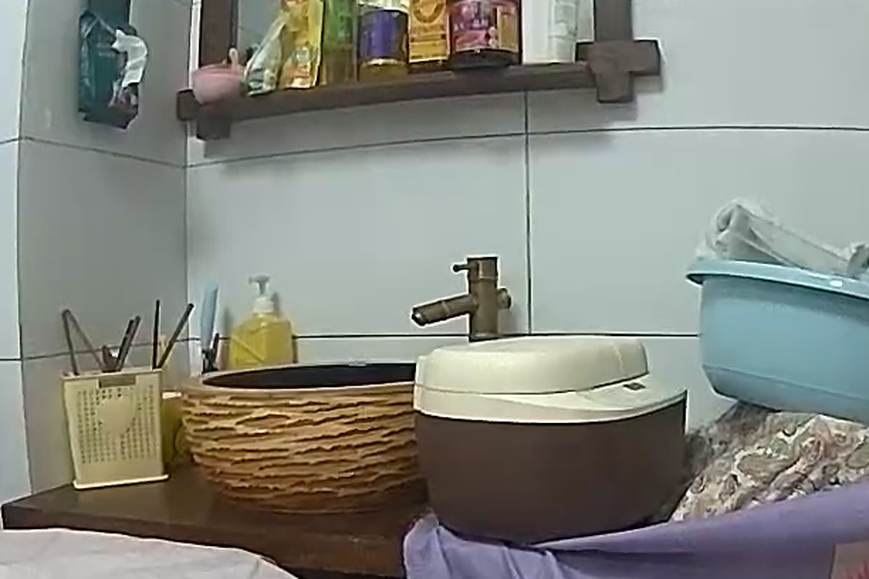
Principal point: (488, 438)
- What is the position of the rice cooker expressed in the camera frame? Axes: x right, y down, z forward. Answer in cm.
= 4.9, 2.6, 77.4
